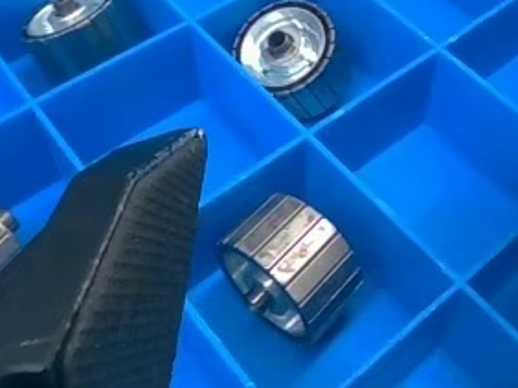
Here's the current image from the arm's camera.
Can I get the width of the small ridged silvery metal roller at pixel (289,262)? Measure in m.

approximately 0.035 m

